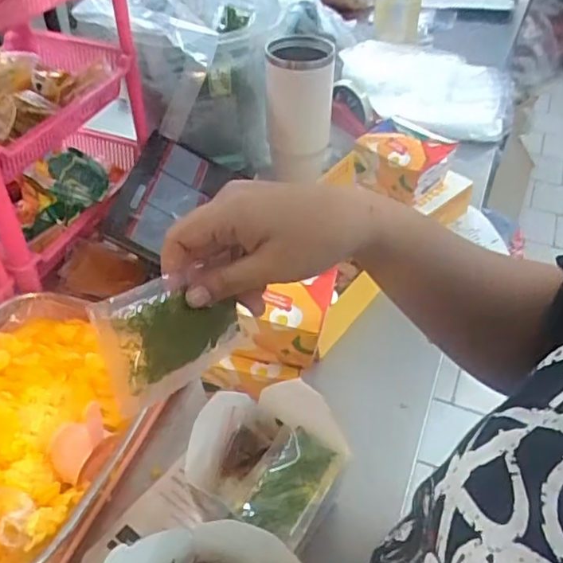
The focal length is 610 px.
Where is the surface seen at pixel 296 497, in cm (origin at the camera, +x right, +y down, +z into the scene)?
(1.2, 17.8, 50.0)

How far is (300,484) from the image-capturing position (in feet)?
1.662

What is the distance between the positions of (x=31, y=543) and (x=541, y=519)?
0.392 meters

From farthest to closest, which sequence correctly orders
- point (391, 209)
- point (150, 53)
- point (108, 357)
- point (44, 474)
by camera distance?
point (150, 53)
point (44, 474)
point (391, 209)
point (108, 357)

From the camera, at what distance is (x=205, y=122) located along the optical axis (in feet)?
2.977

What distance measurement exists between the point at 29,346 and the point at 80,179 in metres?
0.308

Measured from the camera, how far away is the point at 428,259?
1.259 ft

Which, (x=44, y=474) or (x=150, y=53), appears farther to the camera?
(x=150, y=53)

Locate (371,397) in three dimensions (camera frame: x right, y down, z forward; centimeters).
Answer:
(9.5, 12.3, 64.5)

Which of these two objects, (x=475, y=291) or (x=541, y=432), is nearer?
(x=541, y=432)

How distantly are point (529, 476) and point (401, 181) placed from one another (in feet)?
1.937

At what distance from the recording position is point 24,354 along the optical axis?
0.606 m

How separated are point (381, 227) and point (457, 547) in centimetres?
18.2

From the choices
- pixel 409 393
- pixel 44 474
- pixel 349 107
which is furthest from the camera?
pixel 349 107

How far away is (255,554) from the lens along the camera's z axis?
0.456m

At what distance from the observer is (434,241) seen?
15.14 inches

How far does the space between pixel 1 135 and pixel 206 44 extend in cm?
30.9

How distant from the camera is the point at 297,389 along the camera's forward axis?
0.530 m

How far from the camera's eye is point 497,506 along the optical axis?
242mm

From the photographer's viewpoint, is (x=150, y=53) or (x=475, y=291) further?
(x=150, y=53)

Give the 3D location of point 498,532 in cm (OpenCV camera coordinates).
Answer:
(8.4, 9.8, 23.7)

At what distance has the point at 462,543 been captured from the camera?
24.8cm

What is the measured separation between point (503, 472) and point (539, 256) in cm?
218.3
